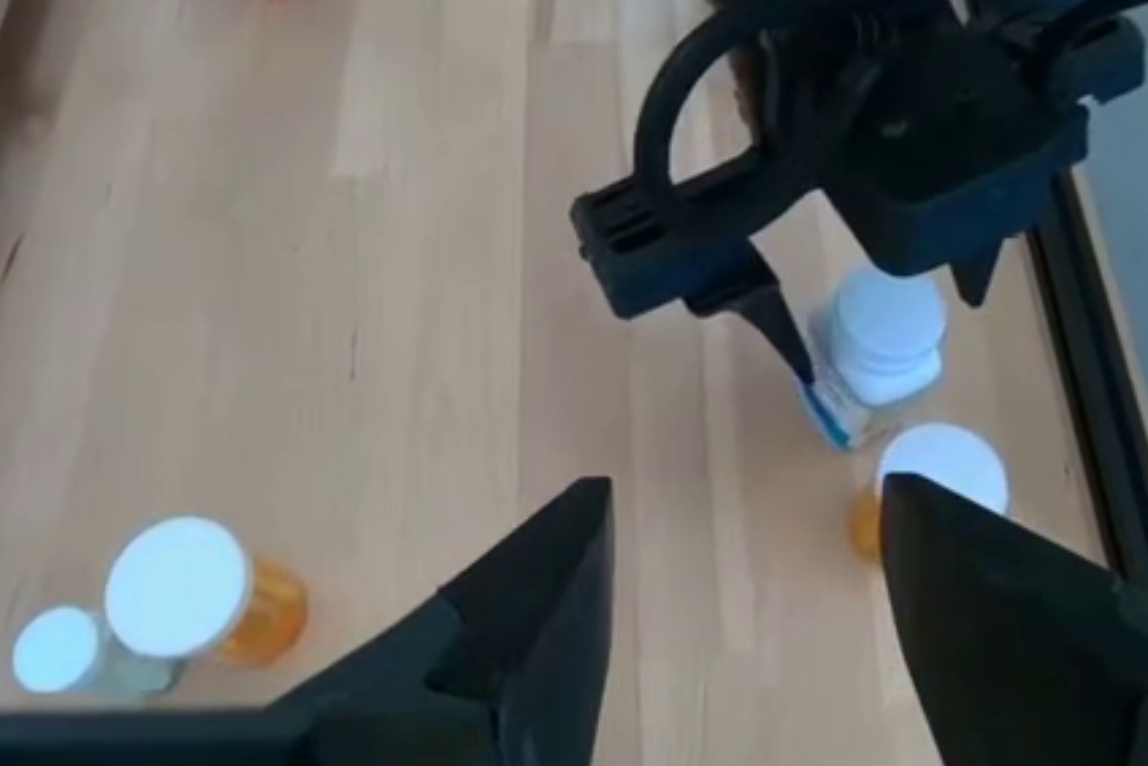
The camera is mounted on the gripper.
[request] Is there more horizontal room between the white round bottle cap at (58, 648) and the left edge of the photo than between it and the right edge?
[reply] no
[request] Splitting the photo down the middle, which half would be safe to throw away if the white round bottle cap at (58, 648) is needed, left or right?
[reply] right
